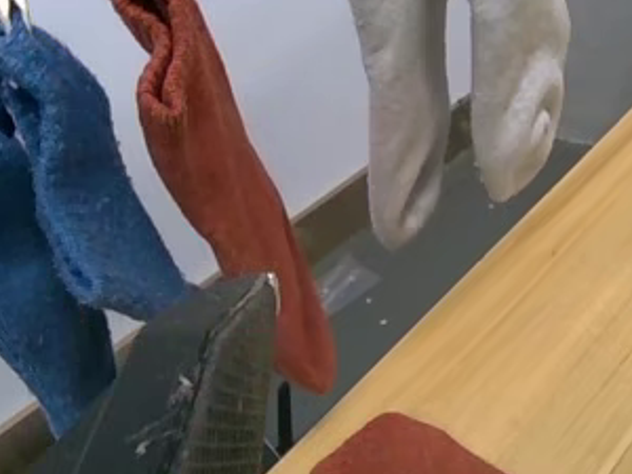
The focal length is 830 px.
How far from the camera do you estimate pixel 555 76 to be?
335mm

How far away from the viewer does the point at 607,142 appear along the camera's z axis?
0.419 metres

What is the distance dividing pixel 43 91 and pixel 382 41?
0.129 m

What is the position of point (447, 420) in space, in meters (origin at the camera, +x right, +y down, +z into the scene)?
(0.051, 0.070, 0.317)

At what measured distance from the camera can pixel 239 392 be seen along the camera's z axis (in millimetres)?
81

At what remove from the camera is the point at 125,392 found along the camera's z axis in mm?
73

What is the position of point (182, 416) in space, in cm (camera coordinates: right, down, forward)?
(-1.1, 1.4, 6.9)

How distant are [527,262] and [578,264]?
0.023 metres

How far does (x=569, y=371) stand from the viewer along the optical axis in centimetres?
32.4

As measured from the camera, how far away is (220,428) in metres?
0.074

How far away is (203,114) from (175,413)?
0.200 m

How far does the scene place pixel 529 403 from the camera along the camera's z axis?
31.7 cm

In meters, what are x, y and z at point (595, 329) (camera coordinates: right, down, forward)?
(0.116, 0.038, 0.336)

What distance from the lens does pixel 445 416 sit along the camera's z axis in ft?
1.047

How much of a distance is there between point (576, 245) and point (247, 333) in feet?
1.023

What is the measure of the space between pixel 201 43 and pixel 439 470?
0.541ft

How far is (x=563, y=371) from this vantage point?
1.065ft
